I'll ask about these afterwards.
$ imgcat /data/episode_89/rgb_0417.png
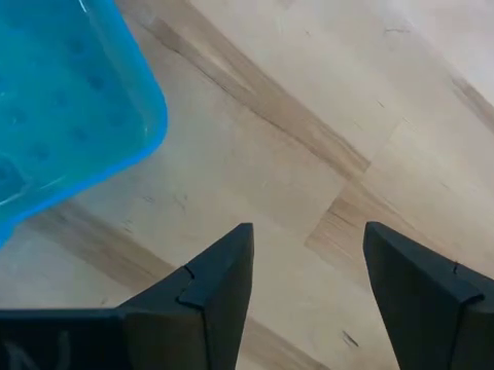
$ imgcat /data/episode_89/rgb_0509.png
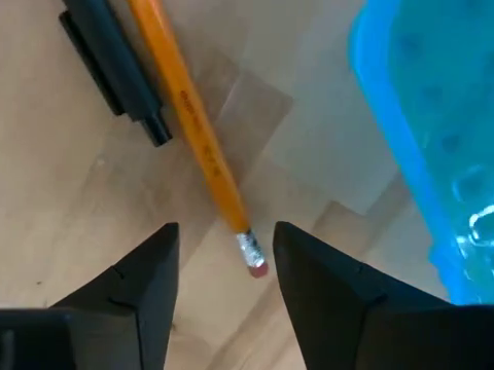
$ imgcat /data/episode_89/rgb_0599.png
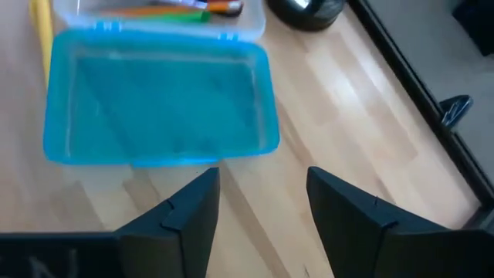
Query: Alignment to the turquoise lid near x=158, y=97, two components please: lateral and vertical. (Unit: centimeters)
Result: 10.7 centimeters left; 0.1 centimeters up
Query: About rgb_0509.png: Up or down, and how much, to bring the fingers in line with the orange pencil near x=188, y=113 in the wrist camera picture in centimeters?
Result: 4.1 centimeters up
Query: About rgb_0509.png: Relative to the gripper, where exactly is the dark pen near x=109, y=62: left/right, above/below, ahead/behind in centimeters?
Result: 3.6 centimeters left; 5.5 centimeters up; 0.1 centimeters forward
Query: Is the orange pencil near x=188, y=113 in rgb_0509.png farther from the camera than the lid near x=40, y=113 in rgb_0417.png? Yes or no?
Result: no
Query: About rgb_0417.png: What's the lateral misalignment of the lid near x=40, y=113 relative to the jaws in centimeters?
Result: 11.5 centimeters left
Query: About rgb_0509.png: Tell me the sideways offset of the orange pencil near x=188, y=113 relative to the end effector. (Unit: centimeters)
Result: 1.4 centimeters left
